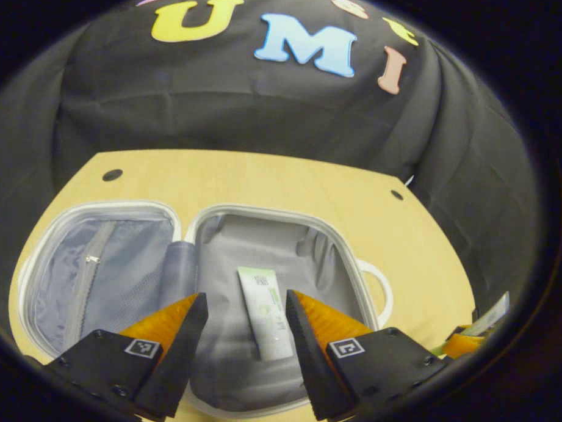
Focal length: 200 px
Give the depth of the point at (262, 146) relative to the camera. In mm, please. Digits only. 775
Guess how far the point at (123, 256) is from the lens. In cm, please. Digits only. 18.9
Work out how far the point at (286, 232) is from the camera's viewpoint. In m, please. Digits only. 0.322
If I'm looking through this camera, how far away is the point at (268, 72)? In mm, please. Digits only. 566
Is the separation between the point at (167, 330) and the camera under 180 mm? Yes
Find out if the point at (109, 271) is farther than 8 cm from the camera Yes
